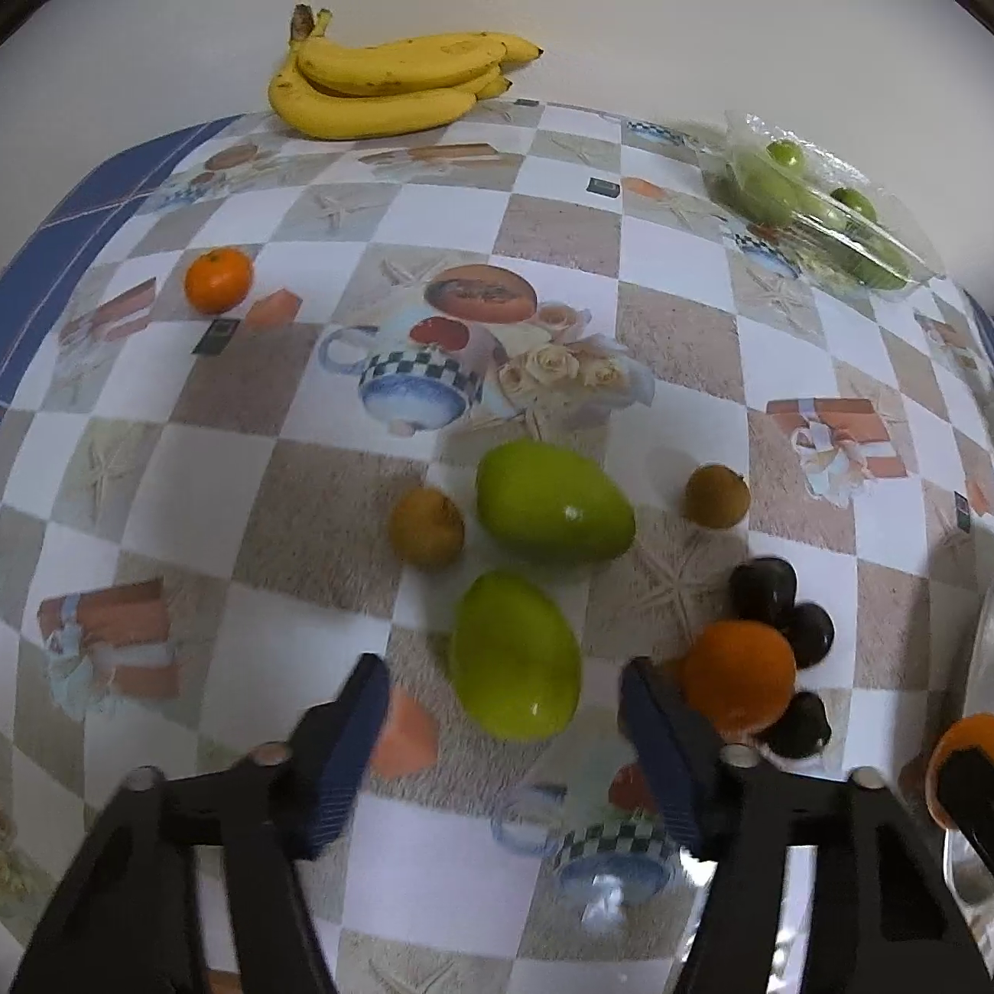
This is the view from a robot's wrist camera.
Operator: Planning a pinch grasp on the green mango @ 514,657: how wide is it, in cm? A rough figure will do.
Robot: 4 cm.
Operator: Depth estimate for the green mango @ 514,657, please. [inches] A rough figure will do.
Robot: 5 in.
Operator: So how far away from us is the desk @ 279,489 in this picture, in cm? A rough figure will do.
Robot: 17 cm.
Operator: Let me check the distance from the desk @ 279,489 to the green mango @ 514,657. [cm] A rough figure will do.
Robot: 11 cm.
